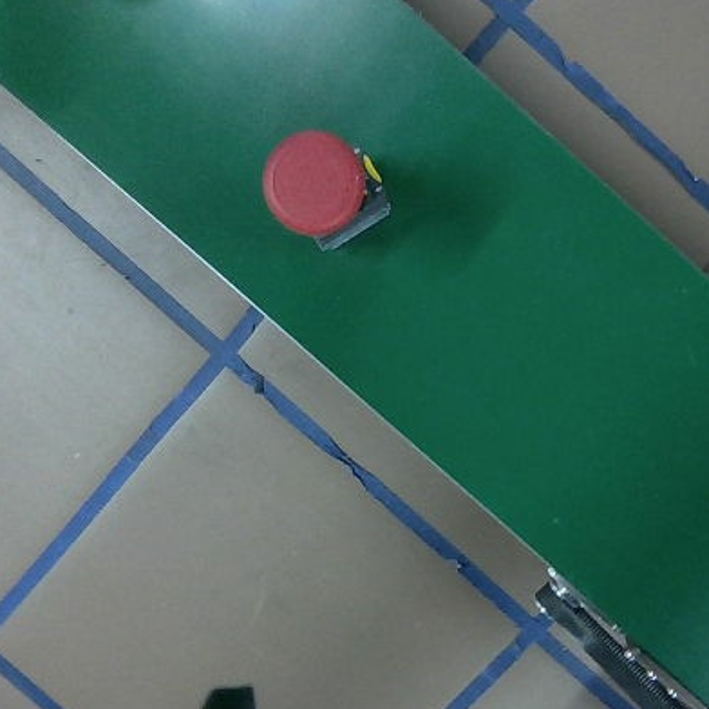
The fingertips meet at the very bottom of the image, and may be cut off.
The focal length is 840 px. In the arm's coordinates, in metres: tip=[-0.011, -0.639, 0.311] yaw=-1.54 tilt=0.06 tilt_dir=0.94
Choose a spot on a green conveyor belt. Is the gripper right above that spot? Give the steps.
Green conveyor belt: pixel (516, 321)
Going straight down, the gripper lands at: (496, 481)
Offset right in the image ≈ 0.010 m
Offset up in the image ≈ 0.076 m
Image right, in the arm's axes = (cos(yaw), sin(yaw)) = (cos(-1.54), sin(-1.54)) = (0.031, -1.000)
Image up, in the arm's axes = (-sin(yaw), cos(yaw)) = (1.000, 0.031)
Move = offset right · image right + offset up · image up = 0.010 · (0.031, -1.000) + 0.076 · (1.000, 0.031) = (0.076, -0.008) m
Goal = tip + move = (-0.011, -0.639) + (0.076, -0.008) = (0.065, -0.647) m
Length of the move = √(0.076² + (-0.008)²) = 0.076 m
Lined up (within 0.02 m)? 0.076 ≥ 0.02, so no
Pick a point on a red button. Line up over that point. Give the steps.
Red button: pixel (315, 172)
Going straight down, the gripper lands at: (496, 481)
Offset right in the image ≈ -0.068 m
Offset up in the image ≈ 0.134 m
Image right, in the arm's axes = (cos(yaw), sin(yaw)) = (cos(-1.54), sin(-1.54)) = (0.031, -1.000)
Image up, in the arm's axes = (-sin(yaw), cos(yaw)) = (1.000, 0.031)
Move = offset right · image right + offset up · image up = -0.068 · (0.031, -1.000) + 0.134 · (1.000, 0.031) = (0.132, 0.072) m
Goal = tip + move = (-0.011, -0.639) + (0.132, 0.072) = (0.121, -0.567) m
Length of the move = √(0.132² + 0.072²) = 0.150 m
Lined up to begin with (within 0.02 m)? 0.150 ≥ 0.02, so no
